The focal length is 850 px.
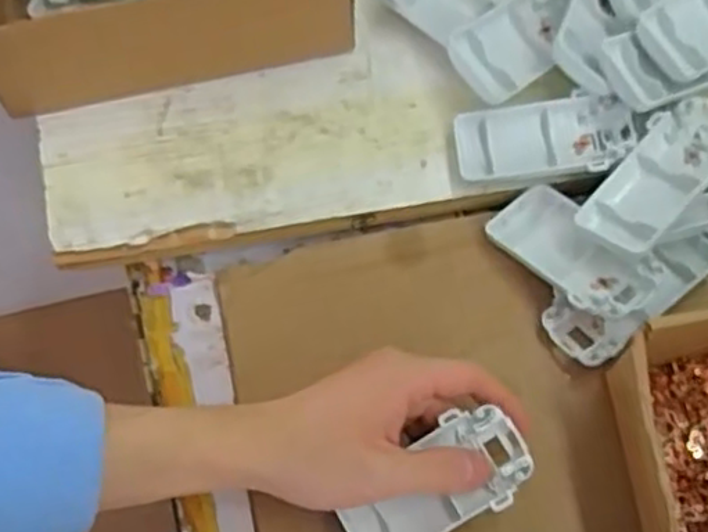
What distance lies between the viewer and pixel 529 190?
48.8cm

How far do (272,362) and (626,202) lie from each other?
0.689 ft

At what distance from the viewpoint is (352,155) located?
0.500m

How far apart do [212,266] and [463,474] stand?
19.7 centimetres

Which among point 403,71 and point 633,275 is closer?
point 633,275

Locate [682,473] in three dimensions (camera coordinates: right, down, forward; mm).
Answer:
(158, 100, 399)

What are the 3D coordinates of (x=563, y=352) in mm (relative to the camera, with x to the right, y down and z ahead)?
(112, 48, 453)

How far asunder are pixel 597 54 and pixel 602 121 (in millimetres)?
34

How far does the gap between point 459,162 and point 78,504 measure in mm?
269

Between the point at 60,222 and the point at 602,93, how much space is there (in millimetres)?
304

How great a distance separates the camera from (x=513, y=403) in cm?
41.4

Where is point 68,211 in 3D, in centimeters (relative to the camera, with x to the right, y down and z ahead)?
(-15.7, -2.7, 48.5)

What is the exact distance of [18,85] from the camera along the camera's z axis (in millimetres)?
491

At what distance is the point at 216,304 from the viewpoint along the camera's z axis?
1.604ft

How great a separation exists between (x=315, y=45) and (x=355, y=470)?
0.255m

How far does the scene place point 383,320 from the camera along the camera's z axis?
0.482 m

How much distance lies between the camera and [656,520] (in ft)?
1.178

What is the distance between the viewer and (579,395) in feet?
1.474

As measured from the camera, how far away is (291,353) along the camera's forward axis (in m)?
0.478
